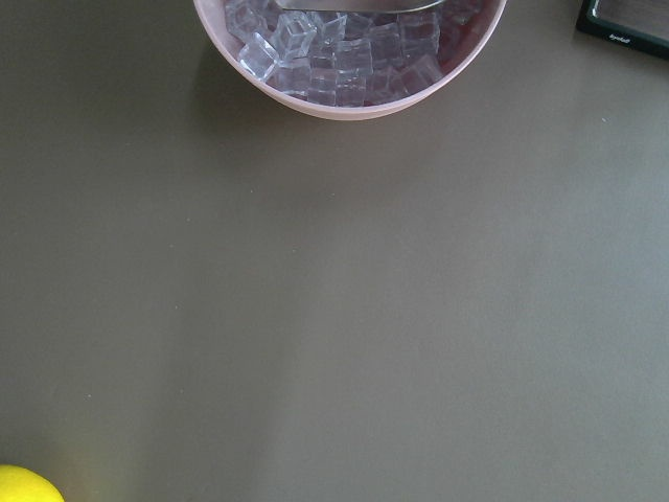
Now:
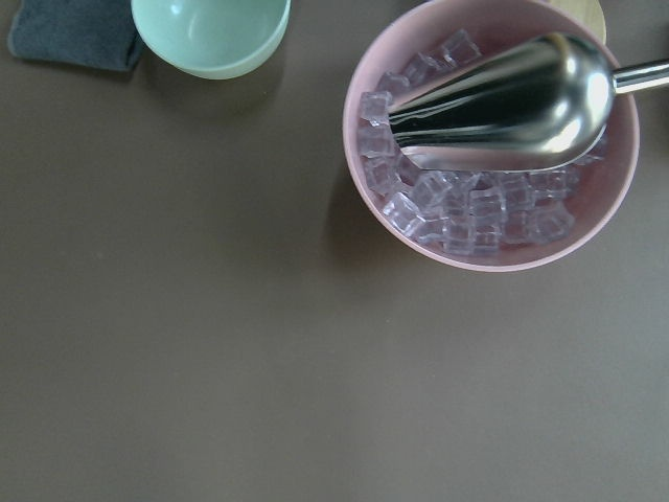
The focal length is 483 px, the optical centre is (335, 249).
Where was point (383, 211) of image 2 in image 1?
[238, 57]
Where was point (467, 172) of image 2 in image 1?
[332, 12]
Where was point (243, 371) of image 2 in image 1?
[94, 239]
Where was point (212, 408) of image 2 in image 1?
[59, 277]
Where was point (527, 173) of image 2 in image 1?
[397, 22]
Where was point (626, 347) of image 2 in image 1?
[501, 231]
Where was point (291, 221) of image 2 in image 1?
[156, 80]
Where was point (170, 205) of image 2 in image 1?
[25, 56]
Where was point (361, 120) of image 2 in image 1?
out of view
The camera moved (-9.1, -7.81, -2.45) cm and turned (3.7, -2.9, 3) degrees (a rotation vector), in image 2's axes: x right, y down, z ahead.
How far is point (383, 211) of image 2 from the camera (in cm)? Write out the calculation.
Match in image 1: (238, 57)
Lens distortion: small
Corrected for the turn = (238, 57) rotated by (-3.7, 2.9, -3) degrees = (256, 98)
Disparity in x = 256 − 383 = -127 px
Pixels from centre = 256 − 335 = -79 px
Depth = (focal length × move right − pixels from centre × move ahead) / disparity = (483 × (-9.1) − (-79) × (-2.45)) / (-127) = (-4395.3 − 193.55) / (-127) = -4588.85 / (-127) = 36.1 cm
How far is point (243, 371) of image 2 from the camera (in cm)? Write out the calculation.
Match in image 1: (94, 239)
Lens distortion: small
Corrected for the turn = (94, 239) rotated by (-3.7, 2.9, -3) degrees = (124, 282)
Disparity in x = 124 − 243 = -119 px
Pixels from centre = 124 − 335 = -211 px
Depth = (focal length × move right − pixels from centre × move ahead) / disparity = (483 × (-9.1) − (-211) × (-2.45)) / (-119) = (-4395.3 − 516.95) / (-119) = -4912.25 / (-119) = 41.3 cm
